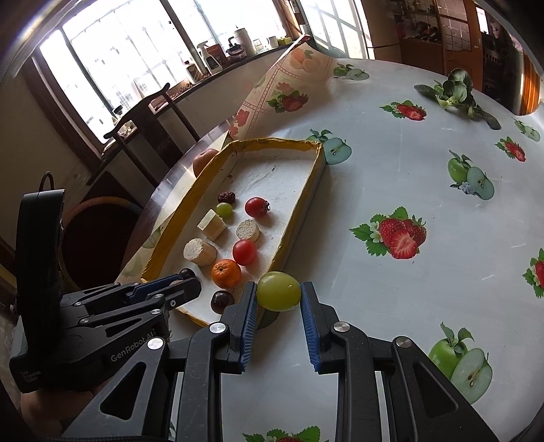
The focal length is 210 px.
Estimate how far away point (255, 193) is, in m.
0.327
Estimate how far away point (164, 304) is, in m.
0.131
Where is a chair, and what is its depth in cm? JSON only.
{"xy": [146, 112], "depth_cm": 81.8}
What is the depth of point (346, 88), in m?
0.356
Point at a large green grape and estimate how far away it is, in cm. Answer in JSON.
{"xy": [279, 291], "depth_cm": 11.1}
